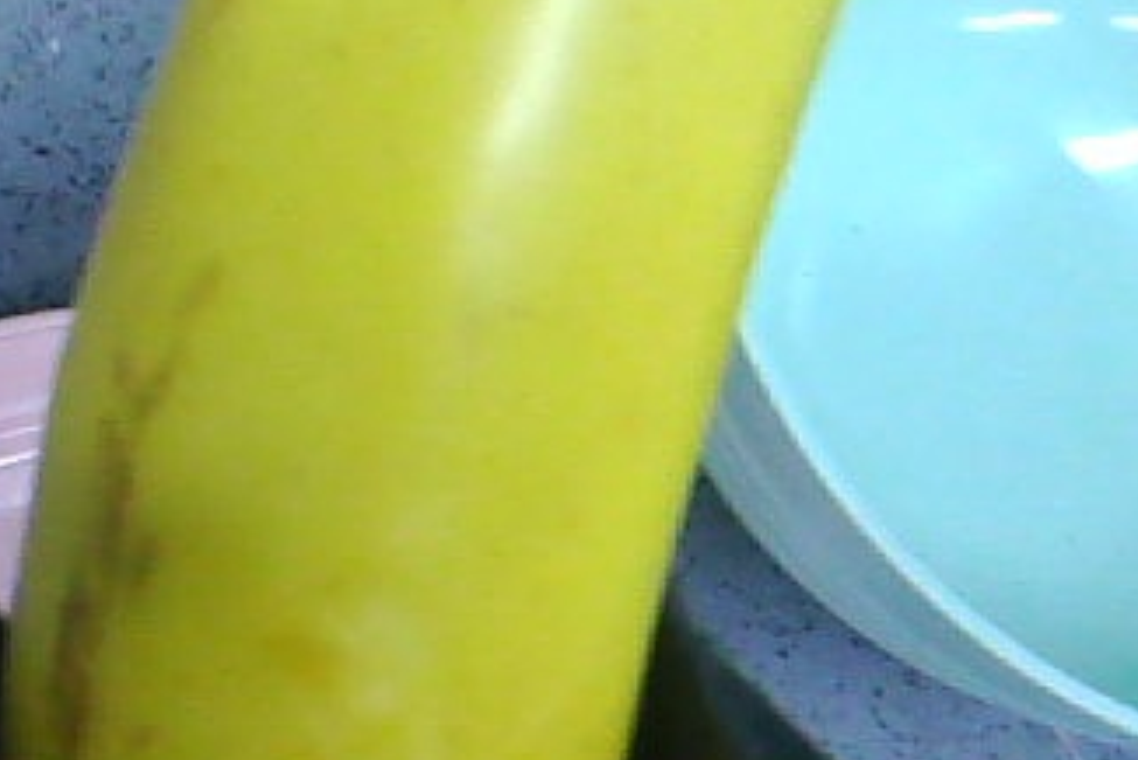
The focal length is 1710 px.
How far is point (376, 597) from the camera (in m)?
0.088
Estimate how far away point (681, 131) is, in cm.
9.1
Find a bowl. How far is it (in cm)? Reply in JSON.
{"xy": [1083, 415], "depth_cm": 36.7}
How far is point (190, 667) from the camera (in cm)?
8.9
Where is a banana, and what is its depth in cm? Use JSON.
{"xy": [407, 309], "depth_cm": 8.7}
